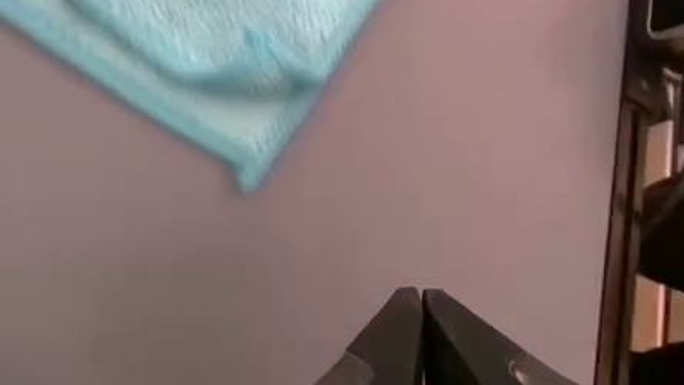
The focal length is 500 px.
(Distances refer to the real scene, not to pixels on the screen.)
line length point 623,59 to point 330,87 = 161 millimeters
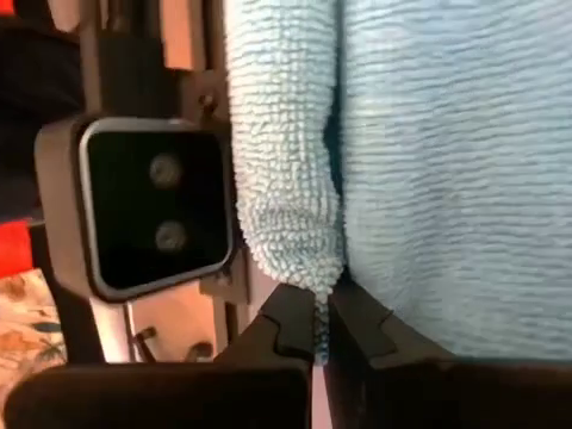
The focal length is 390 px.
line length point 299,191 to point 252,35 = 40 millimeters
